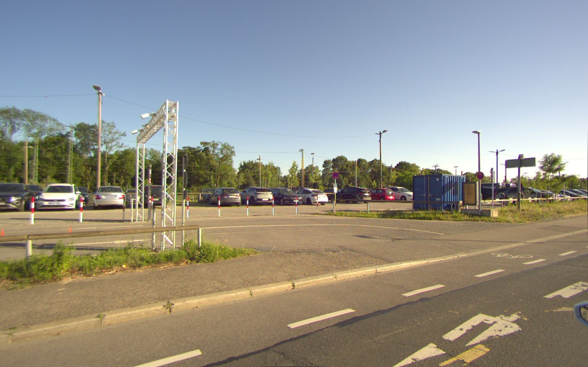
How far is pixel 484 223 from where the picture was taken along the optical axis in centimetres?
1425

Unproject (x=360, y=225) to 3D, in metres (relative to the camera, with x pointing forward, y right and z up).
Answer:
(12.64, 2.69, -1.60)

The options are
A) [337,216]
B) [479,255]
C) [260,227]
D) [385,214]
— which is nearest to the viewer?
[479,255]

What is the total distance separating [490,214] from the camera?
52.7 ft

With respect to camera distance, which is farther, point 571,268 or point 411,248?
point 411,248

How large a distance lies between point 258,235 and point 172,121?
4204 mm

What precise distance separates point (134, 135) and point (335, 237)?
959 cm

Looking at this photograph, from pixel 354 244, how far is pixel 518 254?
13.6 feet

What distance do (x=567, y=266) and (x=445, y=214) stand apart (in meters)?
10.4

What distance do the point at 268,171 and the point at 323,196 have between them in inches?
229

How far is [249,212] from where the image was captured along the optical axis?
17032 millimetres

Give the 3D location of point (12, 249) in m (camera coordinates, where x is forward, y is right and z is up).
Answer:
(6.94, -6.53, -1.41)

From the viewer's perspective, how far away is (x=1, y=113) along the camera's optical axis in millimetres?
76134

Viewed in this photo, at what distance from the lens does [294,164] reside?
31133mm

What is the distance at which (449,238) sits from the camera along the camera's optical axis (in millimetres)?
10267

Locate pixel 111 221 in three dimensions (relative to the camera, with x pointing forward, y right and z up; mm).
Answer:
(12102, -7406, -1388)

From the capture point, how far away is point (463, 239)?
10.1 m

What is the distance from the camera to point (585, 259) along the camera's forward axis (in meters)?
7.04

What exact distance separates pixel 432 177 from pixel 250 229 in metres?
13.2

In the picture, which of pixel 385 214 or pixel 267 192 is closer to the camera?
pixel 385 214

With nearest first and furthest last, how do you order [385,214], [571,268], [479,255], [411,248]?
[571,268] < [479,255] < [411,248] < [385,214]

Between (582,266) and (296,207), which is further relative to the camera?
(296,207)

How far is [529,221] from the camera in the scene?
603 inches
